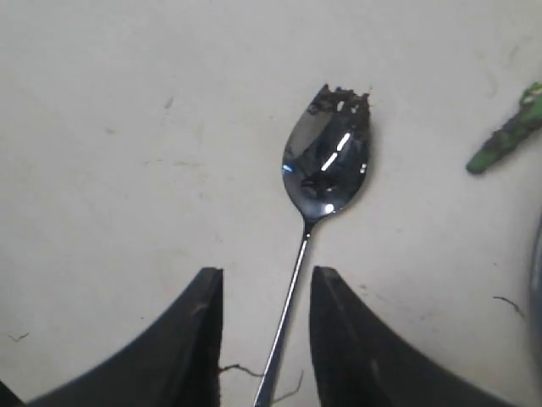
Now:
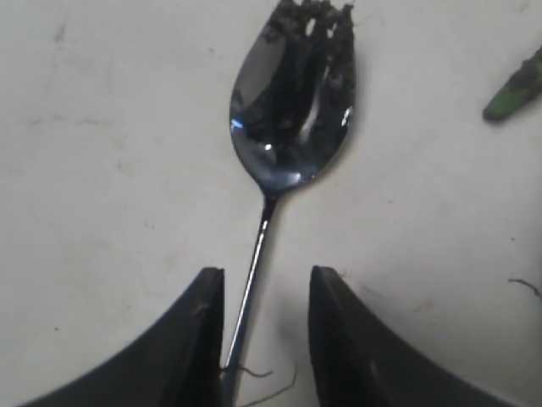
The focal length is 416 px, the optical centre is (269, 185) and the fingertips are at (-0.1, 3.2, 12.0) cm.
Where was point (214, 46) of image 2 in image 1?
[273, 114]
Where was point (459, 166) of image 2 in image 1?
[450, 206]
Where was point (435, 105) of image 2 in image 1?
[431, 161]
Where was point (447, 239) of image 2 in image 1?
[443, 261]
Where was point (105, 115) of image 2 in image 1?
[193, 159]
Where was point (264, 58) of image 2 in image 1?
[308, 125]
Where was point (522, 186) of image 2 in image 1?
[499, 223]
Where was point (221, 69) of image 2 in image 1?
[277, 131]
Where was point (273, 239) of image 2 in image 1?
[310, 256]
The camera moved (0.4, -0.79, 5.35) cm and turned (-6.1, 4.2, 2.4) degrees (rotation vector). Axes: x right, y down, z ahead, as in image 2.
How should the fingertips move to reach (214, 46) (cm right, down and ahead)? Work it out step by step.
In image 1: (273, 114)
Lens distortion: small
With the camera's turn undone = (273, 114) rotated by (6.1, -4.2, -2.4) degrees = (238, 68)
Shift in x = 238 - 214 = 24 px
Pixels from centre = 238 - 269 = -31 px
Depth = (focal length * move right - pixels from centre * move ahead) / shift = (416 * 0.4 - (-31) * 5.35) / 24 = (166.4 - (-165.85)) / 24 = 332.25 / 24 = 13.8 cm
Right of the camera = (x - centre x) * depth / focal length = (214 - 269) * 13.8 / 416 = -1.8 cm
Down from the camera = (y - centre y) * depth / focal length = (46 - 185) * 13.8 / 416 = -4.6 cm
From the fingertips = (right, down, depth) - fingertips = (-1.8, -4.6, 13.8) - (-0.1, 3.2, 12.0) = (-1.7, -7.8, 1.8) cm
Would the fingertips close on that exact spot? no
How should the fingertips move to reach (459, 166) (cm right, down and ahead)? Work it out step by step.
In image 1: (450, 206)
Lens distortion: small
With the camera's turn undone = (450, 206) rotated by (6.1, -4.2, -2.4) degrees = (415, 155)
Shift in x = 415 - 459 = -44 px
Pixels from centre = 415 - 269 = 146 px
Depth = (focal length * move right - pixels from centre * move ahead) / shift = (416 * 0.4 - 146 * 5.35) / (-44) = (166.4 - 781.1) / (-44) = -614.7 / (-44) = 14.0 cm
Right of the camera = (x - centre x) * depth / focal length = (459 - 269) * 14.0 / 416 = 6.4 cm
Down from the camera = (y - centre y) * depth / focal length = (166 - 185) * 14.0 / 416 = -0.6 cm
From the fingertips = (right, down, depth) - fingertips = (6.4, -0.6, 14.0) - (-0.1, 3.2, 12.0) = (6.5, -3.8, 2.0) cm
Would the fingertips close on that exact spot? no
